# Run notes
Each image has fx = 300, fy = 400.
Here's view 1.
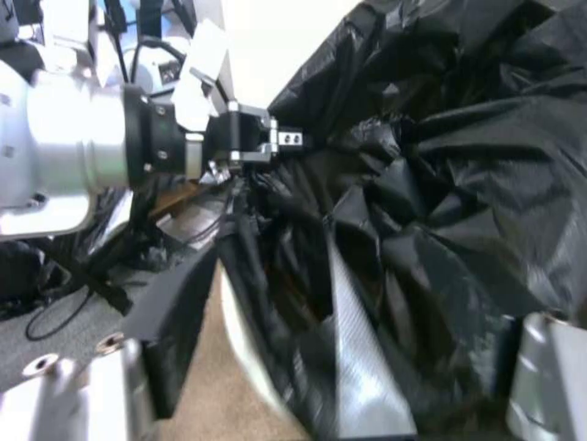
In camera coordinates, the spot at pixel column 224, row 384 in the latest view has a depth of 60.1 cm.
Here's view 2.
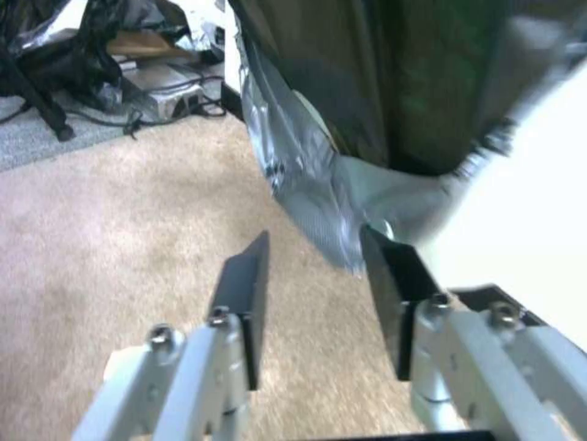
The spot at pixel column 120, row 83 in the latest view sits 74.8 cm from the camera.
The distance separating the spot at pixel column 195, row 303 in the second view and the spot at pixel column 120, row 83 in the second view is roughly 54.5 cm.
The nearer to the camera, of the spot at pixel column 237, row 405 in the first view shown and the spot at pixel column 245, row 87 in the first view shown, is the spot at pixel column 237, row 405 in the first view shown.
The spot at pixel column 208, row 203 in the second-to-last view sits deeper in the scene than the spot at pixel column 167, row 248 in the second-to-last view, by 14.7 cm.
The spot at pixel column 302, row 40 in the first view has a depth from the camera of 60.6 cm.
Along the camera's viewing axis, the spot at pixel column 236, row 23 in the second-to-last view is 70.8 cm out.
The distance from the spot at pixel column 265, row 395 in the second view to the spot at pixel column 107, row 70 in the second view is 68.6 cm.
